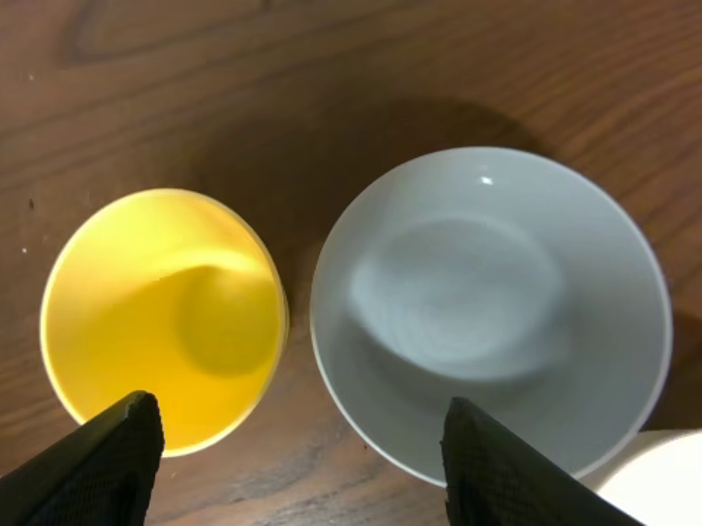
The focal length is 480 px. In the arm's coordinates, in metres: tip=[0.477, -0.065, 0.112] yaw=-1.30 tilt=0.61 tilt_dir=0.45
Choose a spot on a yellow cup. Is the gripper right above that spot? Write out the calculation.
Yellow cup: pixel (164, 311)
Where the gripper would land: (321, 396)
Gap right in the picture: about -0.071 m
Gap up in the picture: about 0.031 m
Picture right, in the arm's axes = (cos(yaw), sin(yaw)) = (cos(-1.30), sin(-1.30)) = (0.267, -0.964)
Picture up, in the arm's axes = (-sin(yaw), cos(yaw)) = (0.964, 0.267)
Move = gap right * picture right + gap up * picture up = -0.071 * (0.267, -0.964) + 0.031 * (0.964, 0.267) = (0.011, 0.077) m
Target = tip + move = (0.477, -0.065) + (0.011, 0.077) = (0.488, 0.012) m
Distance to move = sqrt(0.011^2 + 0.077^2) = 0.078 m
Lined up (within 0.02 m)? 0.078 >= 0.02, so no
